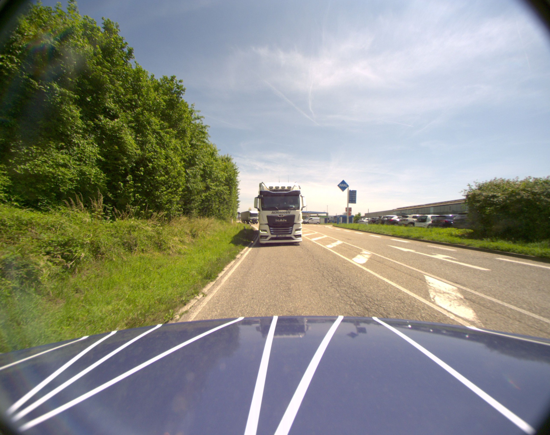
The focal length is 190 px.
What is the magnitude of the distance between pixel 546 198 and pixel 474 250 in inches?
141

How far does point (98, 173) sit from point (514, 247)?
1583 centimetres

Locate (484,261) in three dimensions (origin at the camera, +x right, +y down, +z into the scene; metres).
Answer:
(7.66, 1.53, 7.09)

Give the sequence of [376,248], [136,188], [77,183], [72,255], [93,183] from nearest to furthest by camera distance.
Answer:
[72,255] → [77,183] → [93,183] → [136,188] → [376,248]

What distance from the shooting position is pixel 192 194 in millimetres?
13450

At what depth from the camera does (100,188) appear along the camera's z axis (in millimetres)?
6247

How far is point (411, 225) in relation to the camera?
2001cm

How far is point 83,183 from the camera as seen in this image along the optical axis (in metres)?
5.85

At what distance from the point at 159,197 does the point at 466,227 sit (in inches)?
676

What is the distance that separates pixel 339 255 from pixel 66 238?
877 cm

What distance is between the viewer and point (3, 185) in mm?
4621

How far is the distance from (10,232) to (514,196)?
1779cm

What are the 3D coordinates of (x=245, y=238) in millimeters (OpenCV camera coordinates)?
(-2287, 1401, 14311)

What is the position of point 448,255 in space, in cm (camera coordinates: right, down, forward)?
(733, 152, 824)

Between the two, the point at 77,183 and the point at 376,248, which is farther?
the point at 376,248

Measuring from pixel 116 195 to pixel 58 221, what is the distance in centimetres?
161

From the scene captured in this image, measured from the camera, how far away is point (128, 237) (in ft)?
20.5

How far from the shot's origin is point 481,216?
35.4ft

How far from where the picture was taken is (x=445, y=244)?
32.6 feet

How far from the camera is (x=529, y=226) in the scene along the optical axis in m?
8.57

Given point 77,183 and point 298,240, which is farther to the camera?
point 298,240

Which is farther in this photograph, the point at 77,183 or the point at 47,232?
the point at 77,183

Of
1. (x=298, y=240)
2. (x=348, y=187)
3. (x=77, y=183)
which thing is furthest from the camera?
(x=348, y=187)
